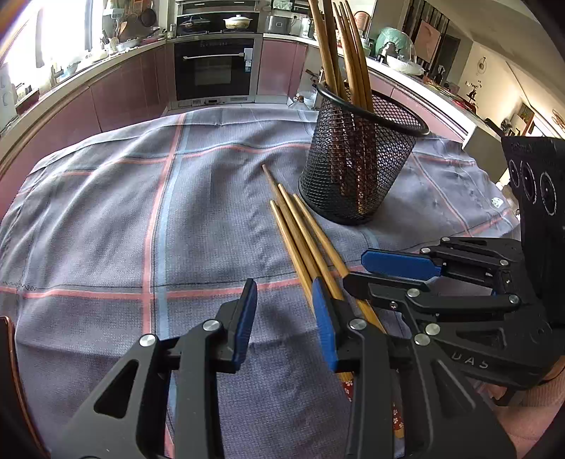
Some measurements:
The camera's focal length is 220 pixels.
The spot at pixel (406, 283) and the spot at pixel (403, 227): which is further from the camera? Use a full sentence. Comparing how far the spot at pixel (406, 283) and the spot at pixel (403, 227) are from the camera, the farther is the spot at pixel (403, 227).
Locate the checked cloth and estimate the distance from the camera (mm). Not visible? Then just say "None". (106, 212), 145 mm
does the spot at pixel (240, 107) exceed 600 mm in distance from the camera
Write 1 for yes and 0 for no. 0
